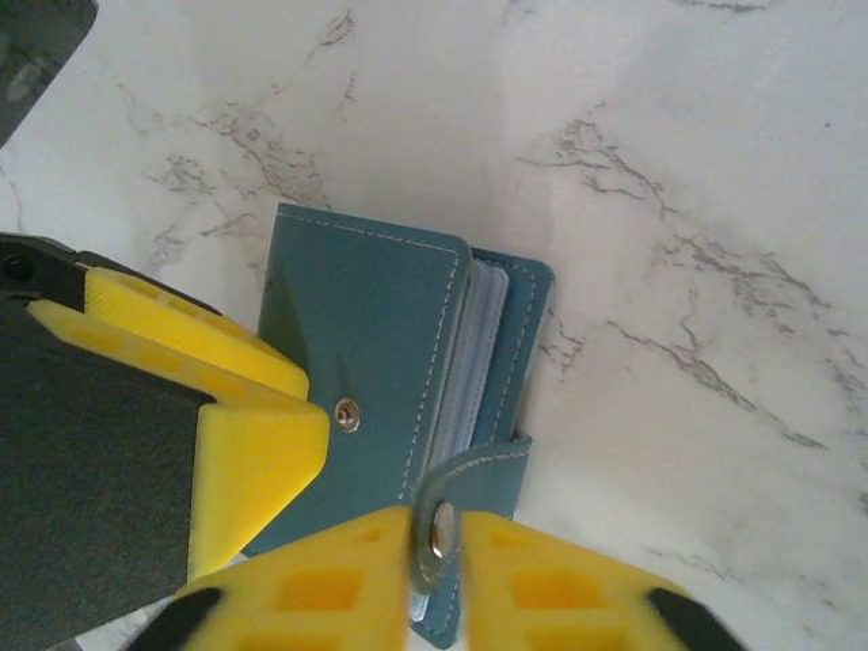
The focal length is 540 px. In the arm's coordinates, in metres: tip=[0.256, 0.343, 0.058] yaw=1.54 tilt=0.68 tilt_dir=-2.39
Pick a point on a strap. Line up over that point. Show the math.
Strap: pixel (468, 482)
Spot straight below the gripper: (513, 490)
Error right in the picture ≈ -0.004 m
Error up in the picture ≈ 0.005 m
Picture right, in the arm's axes = (cos(yaw), sin(yaw)) = (cos(1.54), sin(1.54)) = (0.031, 1.000)
Picture up, in the arm's axes = (-sin(yaw), cos(yaw)) = (-1.000, 0.031)
Move = error right × picture right + error up × picture up = -0.004 × (0.031, 1.000) + 0.005 × (-1.000, 0.031) = (-0.005, -0.004) m
Goal = tip + move = (0.256, 0.343) + (-0.005, -0.004) = (0.251, 0.339) m
Length of the move = √((-0.005)² + (-0.004)²) = 0.006 m
Already lined up (within 0.02 m)? 0.006 < 0.02, so yes
